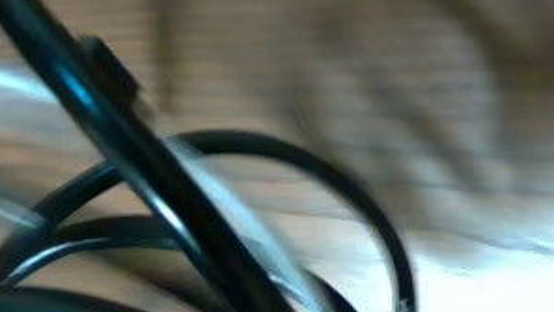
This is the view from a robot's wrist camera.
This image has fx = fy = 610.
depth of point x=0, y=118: 21.6 cm
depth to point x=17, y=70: 20.7 cm
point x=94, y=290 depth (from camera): 21.3 cm
